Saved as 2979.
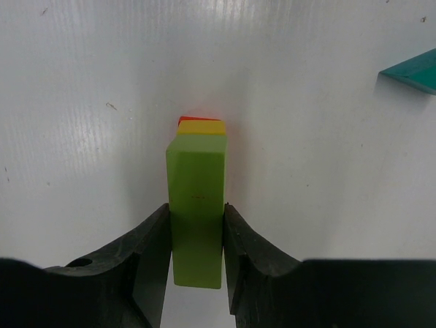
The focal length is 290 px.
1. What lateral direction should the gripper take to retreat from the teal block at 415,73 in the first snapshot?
left
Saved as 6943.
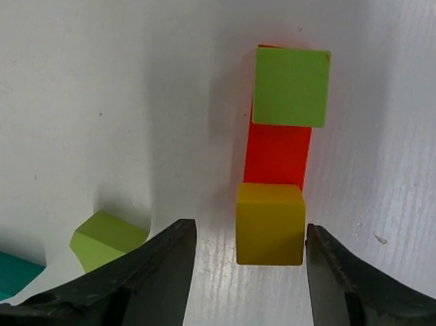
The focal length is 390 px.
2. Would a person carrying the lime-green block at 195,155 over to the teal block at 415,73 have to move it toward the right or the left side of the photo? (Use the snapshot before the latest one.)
right
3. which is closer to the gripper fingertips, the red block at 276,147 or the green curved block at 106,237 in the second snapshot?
the red block
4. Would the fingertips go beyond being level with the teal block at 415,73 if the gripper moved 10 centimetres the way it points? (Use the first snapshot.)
yes
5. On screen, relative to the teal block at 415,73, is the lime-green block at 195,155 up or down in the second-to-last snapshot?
down
